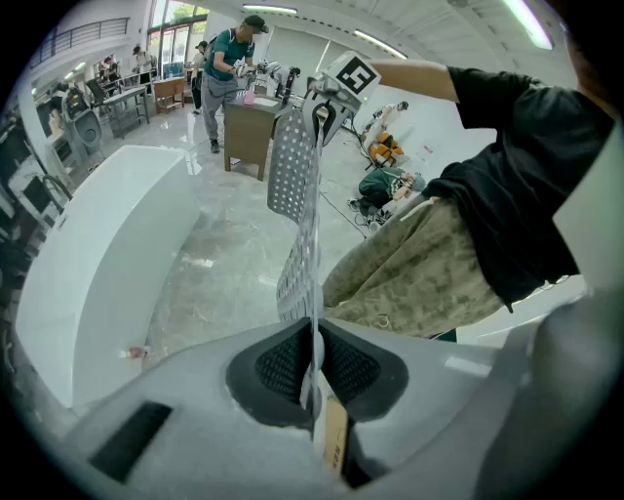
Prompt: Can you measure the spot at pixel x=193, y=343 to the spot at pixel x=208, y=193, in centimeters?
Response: 123.7 centimeters

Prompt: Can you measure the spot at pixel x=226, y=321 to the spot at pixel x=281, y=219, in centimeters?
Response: 94.7 centimeters

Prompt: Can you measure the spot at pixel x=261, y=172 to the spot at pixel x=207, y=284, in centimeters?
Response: 118.9 centimeters

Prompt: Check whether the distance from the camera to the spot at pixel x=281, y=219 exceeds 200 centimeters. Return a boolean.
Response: False

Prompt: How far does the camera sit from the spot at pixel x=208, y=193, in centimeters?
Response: I'd estimate 118.0 centimeters.

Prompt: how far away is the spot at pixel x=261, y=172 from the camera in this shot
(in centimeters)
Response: 140.6 centimeters, roughly.

